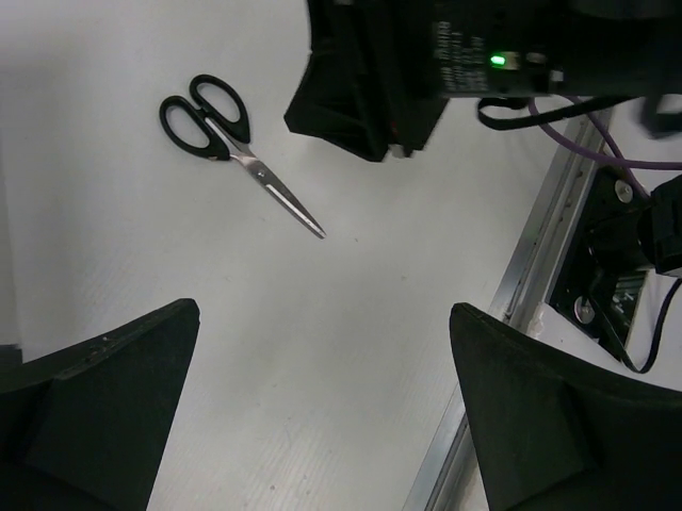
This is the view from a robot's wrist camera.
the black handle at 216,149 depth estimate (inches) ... 12.4
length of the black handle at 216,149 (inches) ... 2.1
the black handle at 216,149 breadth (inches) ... 1.1
